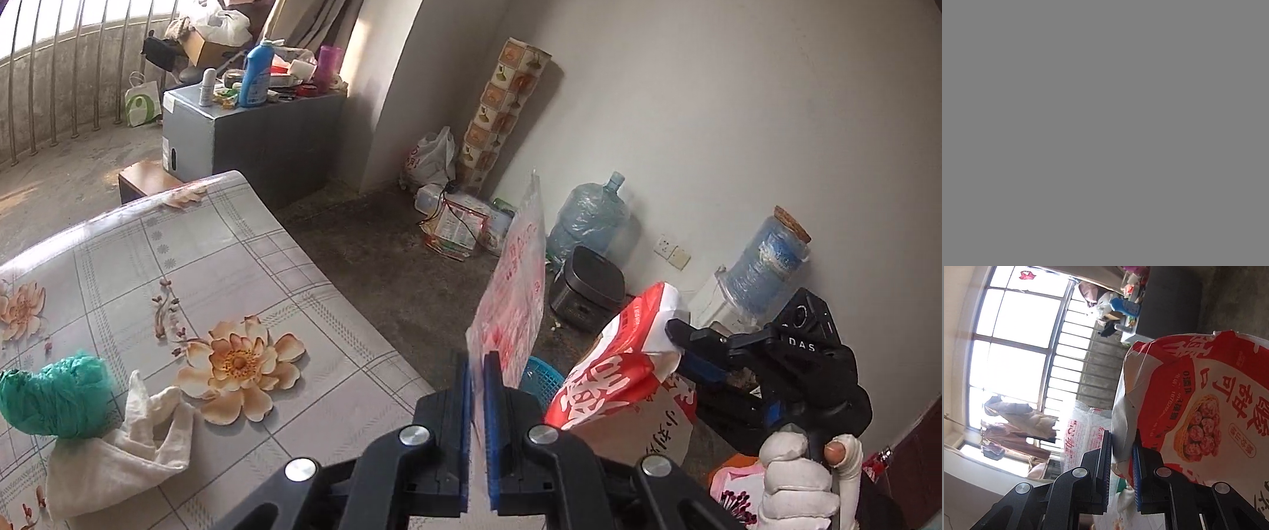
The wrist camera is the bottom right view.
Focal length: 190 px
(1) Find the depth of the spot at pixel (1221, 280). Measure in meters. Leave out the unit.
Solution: 0.818
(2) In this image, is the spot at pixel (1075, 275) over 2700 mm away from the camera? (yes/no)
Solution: No.
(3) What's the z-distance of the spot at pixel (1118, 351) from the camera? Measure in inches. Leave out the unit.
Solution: 97.3
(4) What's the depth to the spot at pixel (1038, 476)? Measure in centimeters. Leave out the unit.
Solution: 214.4
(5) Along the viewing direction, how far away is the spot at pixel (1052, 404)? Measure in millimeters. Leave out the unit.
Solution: 2562
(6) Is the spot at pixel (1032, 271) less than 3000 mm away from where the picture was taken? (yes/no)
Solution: Yes.
